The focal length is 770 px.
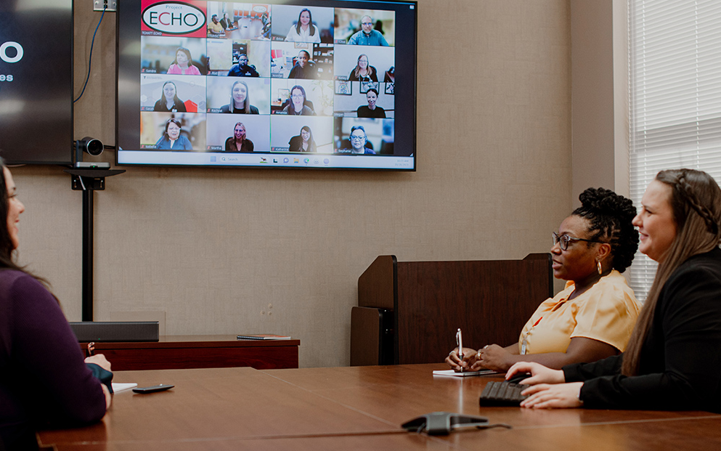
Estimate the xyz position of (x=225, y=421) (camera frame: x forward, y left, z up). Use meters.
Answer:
(1.74, 0.31, -0.45)

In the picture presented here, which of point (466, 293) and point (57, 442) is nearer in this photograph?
point (57, 442)

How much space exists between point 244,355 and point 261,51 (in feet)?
5.40

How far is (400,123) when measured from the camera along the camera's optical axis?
438cm

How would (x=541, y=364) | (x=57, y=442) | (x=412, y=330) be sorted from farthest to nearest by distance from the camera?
(x=412, y=330) → (x=541, y=364) → (x=57, y=442)

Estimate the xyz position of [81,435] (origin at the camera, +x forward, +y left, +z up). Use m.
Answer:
(1.59, 0.59, -0.44)

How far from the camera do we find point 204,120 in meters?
4.08

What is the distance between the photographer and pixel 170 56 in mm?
4056

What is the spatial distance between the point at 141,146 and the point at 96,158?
262 mm

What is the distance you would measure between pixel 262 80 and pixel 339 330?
57.2 inches

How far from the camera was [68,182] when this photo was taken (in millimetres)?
3982

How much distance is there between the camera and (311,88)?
4245mm

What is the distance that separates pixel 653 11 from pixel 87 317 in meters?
3.43

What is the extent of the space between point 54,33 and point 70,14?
13 cm

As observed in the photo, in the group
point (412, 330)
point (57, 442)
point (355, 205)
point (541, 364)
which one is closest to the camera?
point (57, 442)

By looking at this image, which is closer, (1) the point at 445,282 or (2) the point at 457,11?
(1) the point at 445,282

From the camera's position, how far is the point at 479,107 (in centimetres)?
462

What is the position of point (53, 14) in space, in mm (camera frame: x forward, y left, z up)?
(3901, 1578, 1086)

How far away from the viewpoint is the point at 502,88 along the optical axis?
15.3 feet

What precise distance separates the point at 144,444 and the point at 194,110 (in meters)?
2.82

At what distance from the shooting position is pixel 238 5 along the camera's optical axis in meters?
4.15

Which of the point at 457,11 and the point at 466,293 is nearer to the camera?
the point at 466,293

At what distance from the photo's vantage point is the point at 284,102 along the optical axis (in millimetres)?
4203
